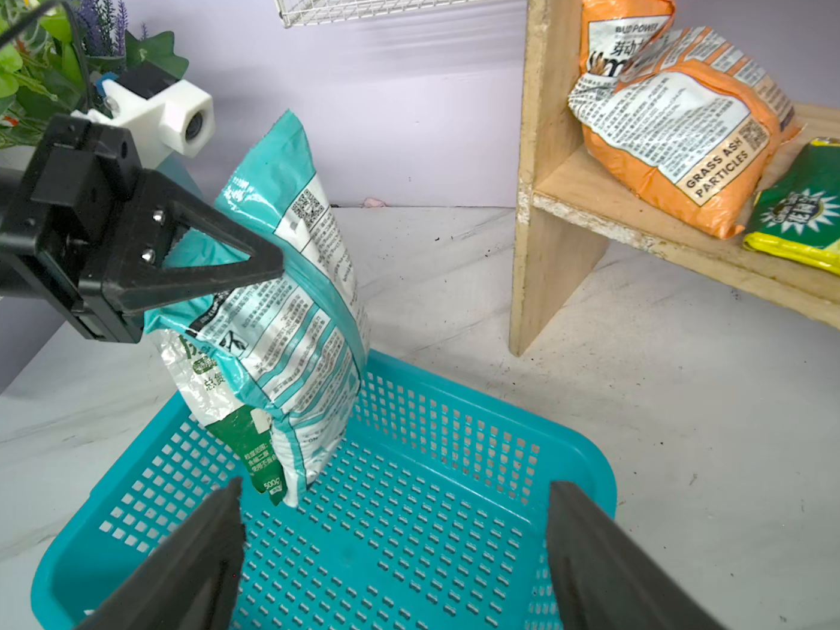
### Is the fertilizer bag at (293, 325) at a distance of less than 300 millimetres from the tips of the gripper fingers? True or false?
true

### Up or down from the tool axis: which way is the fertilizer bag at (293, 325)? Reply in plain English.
Move down.

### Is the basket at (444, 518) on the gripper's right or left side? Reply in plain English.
Should be right.

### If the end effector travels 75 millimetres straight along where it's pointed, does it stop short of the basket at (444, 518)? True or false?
true

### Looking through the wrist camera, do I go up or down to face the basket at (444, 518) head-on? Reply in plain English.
That's a move down.

